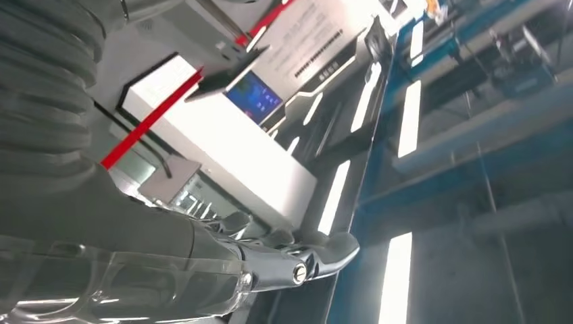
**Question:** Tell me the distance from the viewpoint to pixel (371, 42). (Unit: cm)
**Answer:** Close to 266.9 cm.

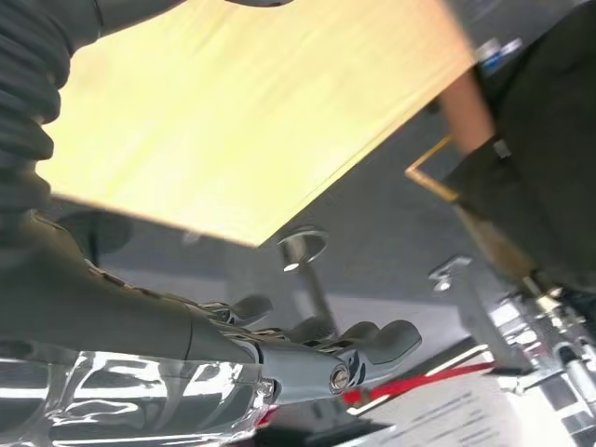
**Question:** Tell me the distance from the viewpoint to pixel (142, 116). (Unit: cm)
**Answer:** Close to 37.4 cm.

